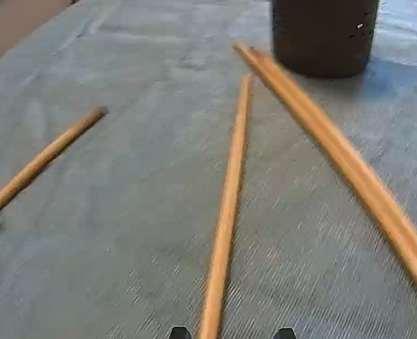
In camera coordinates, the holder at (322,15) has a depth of 18.9 centimeters.
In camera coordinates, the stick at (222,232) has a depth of 14.8 centimeters.
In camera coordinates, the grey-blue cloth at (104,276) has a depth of 14.7 centimeters.
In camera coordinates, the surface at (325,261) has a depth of 13.6 centimeters.
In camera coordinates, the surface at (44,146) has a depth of 22.5 centimeters.
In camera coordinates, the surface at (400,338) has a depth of 10.7 centimeters.
